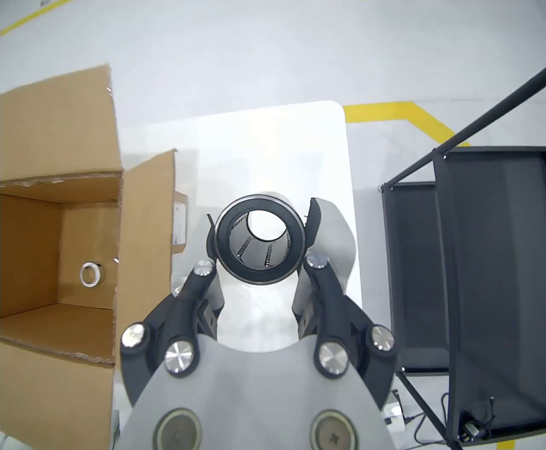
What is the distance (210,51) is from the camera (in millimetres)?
1139

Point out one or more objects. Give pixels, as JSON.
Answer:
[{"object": "ring", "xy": [90, 272]}, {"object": "black-rimmed metal cylinder sleeve", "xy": [259, 239]}, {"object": "black metal rack", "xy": [490, 277]}]

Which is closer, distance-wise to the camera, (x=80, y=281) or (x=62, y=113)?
(x=62, y=113)

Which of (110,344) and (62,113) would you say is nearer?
(62,113)

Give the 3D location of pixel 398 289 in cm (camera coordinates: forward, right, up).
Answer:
(82.1, 55.4, -30.7)

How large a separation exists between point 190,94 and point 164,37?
0.509 m

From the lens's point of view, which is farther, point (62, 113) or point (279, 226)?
point (279, 226)

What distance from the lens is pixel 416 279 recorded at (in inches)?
31.93

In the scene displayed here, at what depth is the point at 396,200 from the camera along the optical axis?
0.869 meters

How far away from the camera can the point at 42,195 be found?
0.333 m

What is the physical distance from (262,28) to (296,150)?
1224 mm

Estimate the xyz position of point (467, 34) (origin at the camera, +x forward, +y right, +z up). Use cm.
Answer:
(96.6, 114.3, 102.8)

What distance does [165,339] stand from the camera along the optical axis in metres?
0.065

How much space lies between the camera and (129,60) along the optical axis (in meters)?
1.211

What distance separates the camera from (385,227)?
0.886m

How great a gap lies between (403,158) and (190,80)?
1204 millimetres

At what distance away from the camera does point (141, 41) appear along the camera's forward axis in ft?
4.010

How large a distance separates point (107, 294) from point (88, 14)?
217.7cm
